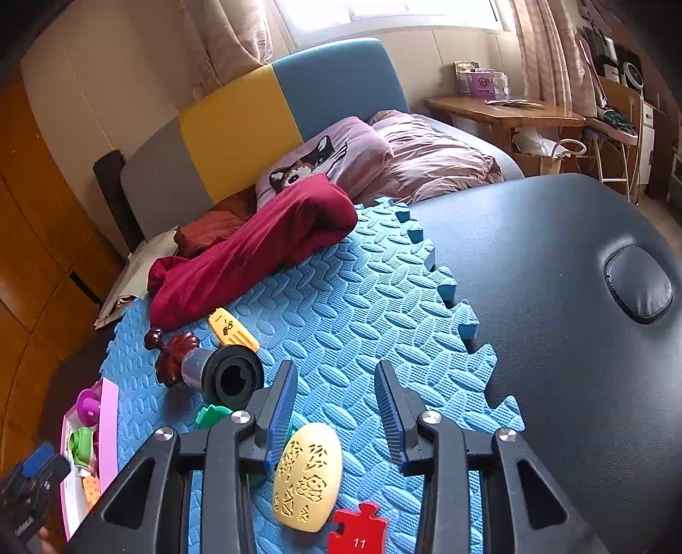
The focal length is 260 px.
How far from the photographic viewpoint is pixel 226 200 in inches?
30.11

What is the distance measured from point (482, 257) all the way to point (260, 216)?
0.908 feet

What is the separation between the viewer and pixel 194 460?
6.0 centimetres

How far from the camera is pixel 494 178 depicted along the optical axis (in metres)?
0.368

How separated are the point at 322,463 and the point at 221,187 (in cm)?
89.7

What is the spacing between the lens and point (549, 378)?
13.9 cm

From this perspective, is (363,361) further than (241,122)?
No

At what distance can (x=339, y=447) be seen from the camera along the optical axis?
0.464 feet

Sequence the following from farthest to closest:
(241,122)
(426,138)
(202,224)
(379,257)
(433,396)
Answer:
1. (241,122)
2. (202,224)
3. (426,138)
4. (379,257)
5. (433,396)

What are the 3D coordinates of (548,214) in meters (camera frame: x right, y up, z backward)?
(0.292, 0.114, -0.257)

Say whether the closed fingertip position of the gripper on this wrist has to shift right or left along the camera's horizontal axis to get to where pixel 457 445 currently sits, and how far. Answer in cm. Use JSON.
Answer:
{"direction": "right", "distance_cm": 3.5}

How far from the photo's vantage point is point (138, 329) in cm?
35.0

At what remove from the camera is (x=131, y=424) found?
0.220 metres

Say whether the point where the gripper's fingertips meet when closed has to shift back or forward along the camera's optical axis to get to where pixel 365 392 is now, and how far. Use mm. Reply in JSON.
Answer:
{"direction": "forward", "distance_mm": 53}

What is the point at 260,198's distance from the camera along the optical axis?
680 mm

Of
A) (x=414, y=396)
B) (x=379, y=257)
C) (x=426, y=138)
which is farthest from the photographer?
(x=426, y=138)

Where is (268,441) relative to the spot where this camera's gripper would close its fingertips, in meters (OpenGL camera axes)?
(-0.021, -0.007, 0.061)

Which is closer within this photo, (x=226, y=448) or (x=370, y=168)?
(x=226, y=448)

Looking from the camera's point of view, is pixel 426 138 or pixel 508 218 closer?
pixel 508 218

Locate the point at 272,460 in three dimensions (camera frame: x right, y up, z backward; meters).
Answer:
(-0.019, -0.049, -0.066)

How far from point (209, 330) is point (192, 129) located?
801 millimetres

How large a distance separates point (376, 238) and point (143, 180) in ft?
3.233

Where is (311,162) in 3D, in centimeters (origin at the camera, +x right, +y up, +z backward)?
(-5.9, 34.1, -59.4)

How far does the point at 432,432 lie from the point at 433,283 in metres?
0.177

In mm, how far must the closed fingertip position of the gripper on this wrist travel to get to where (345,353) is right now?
81

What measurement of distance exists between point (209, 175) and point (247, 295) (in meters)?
0.702

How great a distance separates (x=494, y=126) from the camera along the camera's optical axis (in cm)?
53.8
